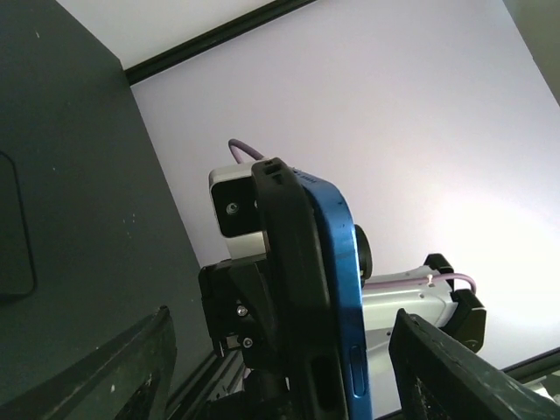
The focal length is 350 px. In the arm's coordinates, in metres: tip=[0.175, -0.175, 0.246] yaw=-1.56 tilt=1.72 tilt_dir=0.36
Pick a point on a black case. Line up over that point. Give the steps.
Black case: at (308, 330)
Where the gripper would land: (283, 331)
Error right in the image ≈ 0.003 m
Error up in the image ≈ 0.000 m
Image right, in the arm's axes = (cos(yaw), sin(yaw)) = (cos(-1.56), sin(-1.56)) = (0.011, -1.000)
Image up, in the arm's axes = (-sin(yaw), cos(yaw)) = (1.000, 0.011)
Move = error right × image right + error up × image up = 0.003 × (0.011, -1.000) + 0.000 × (1.000, 0.011) = (0.000, -0.003) m
New position = tip + move = (0.175, -0.175) + (0.000, -0.003) = (0.175, -0.178) m
Distance to move = √(0.000² + (-0.003)²) = 0.003 m
Lined up before the move (within 0.02 m)? 0.003 < 0.02, so yes
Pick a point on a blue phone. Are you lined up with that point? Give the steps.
Blue phone: at (333, 218)
Where the gripper would land: (283, 331)
Error right in the image ≈ -0.024 m, after correcting for the viewing angle (in raw pixels, the point is right of the landing spot)
Error up in the image ≈ -0.006 m, after correcting for the viewing angle (in raw pixels, the point is above the landing spot)
Image right, in the arm's axes = (cos(yaw), sin(yaw)) = (cos(-1.56), sin(-1.56)) = (0.011, -1.000)
Image up, in the arm's axes = (-sin(yaw), cos(yaw)) = (1.000, 0.011)
Move = error right × image right + error up × image up = -0.024 × (0.011, -1.000) + (-0.006) × (1.000, 0.011) = (-0.006, 0.024) m
New position = tip + move = (0.175, -0.175) + (-0.006, 0.024) = (0.169, -0.151) m
Distance to move = √((-0.006)² + 0.024²) = 0.025 m
Lined up (within 0.02 m)? 0.025 ≥ 0.02, so no
